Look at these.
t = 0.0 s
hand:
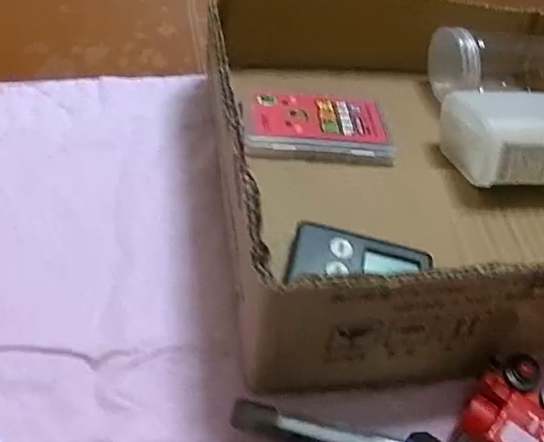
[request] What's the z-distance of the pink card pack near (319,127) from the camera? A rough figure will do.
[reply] The camera is 0.36 m from the pink card pack near (319,127).
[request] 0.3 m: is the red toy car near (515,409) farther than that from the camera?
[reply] No
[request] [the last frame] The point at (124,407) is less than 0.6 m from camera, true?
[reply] Yes
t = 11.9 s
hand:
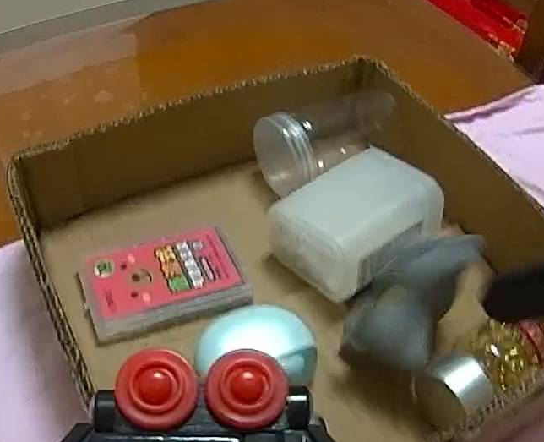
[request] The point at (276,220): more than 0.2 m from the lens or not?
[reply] Yes
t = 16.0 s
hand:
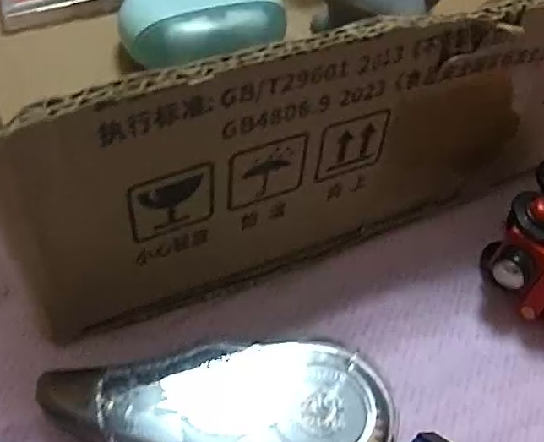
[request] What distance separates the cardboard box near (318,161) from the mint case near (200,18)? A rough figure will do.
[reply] It's about 0.08 m.
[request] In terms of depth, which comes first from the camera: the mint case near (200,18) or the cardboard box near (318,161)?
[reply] The cardboard box, by the look of it.
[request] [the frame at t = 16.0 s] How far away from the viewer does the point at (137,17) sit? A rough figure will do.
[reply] Somewhere near 0.20 m.
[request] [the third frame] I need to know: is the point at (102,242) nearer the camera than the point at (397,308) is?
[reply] Yes
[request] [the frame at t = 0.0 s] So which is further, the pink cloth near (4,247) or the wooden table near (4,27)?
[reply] I think the wooden table.
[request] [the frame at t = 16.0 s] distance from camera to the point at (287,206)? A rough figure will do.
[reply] Roughly 0.16 m from the viewpoint.
